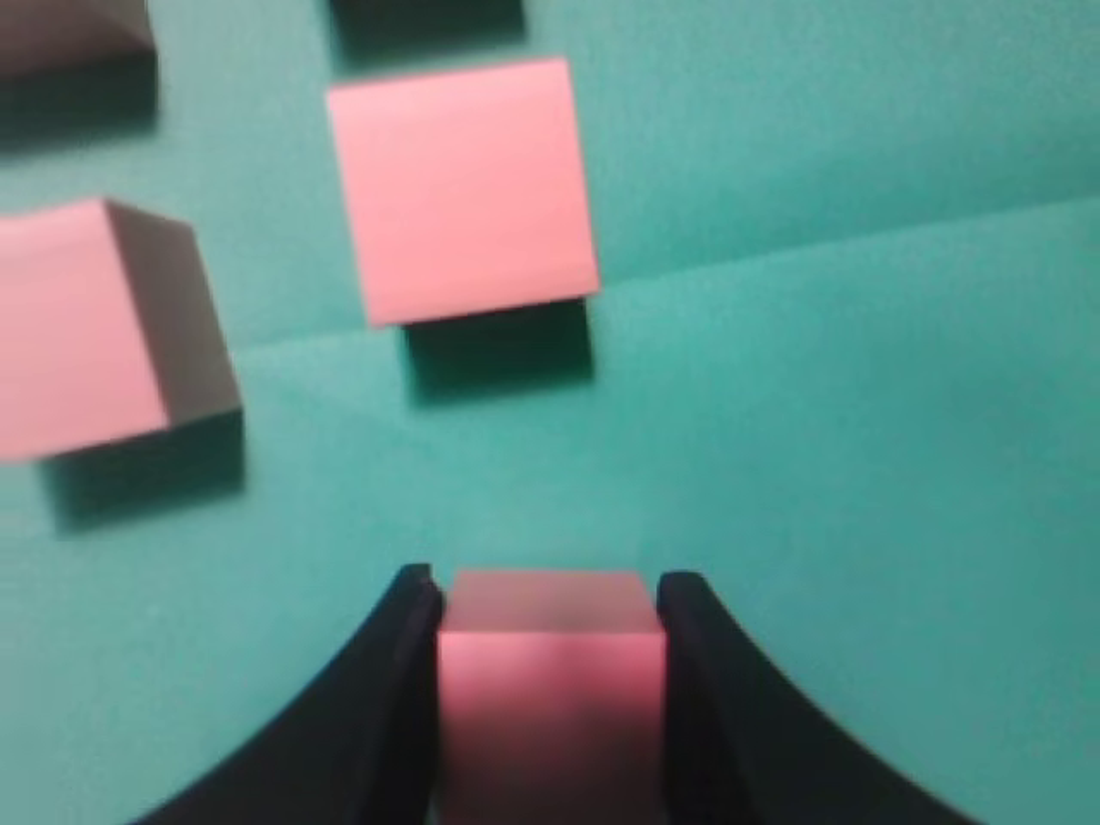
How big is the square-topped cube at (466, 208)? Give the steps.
Real span ≈ 2.9 cm
Edges: (447, 71), (481, 311)
Span in the image = √((481 − 447)² + (311 − 71)²) = 242 px
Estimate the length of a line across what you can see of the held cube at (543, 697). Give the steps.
Real span ≈ 2.8 cm
Edges: (439, 697), (664, 697)
Span in the image = 664 − 439 = 225 px
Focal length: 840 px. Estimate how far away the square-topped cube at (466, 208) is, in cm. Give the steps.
Distance = focal length × real span ÷ span in the image = 840 × 2.9 ÷ 242 = 10.1 cm
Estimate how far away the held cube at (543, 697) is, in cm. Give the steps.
Distance = focal length × real span ÷ span in the image = 840 × 2.8 ÷ 225 = 10.5 cm
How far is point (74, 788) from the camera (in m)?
0.144
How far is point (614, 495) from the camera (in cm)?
14.0
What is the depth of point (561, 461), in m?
0.139
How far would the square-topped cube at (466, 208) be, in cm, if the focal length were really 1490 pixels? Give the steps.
Distance = focal length × real span ÷ span in the image = 1490 × 2.9 ÷ 242 = 17.9 cm
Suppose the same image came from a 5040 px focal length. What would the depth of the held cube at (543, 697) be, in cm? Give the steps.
Distance = focal length × real span ÷ span in the image = 5040 × 2.8 ÷ 225 = 62.7 cm
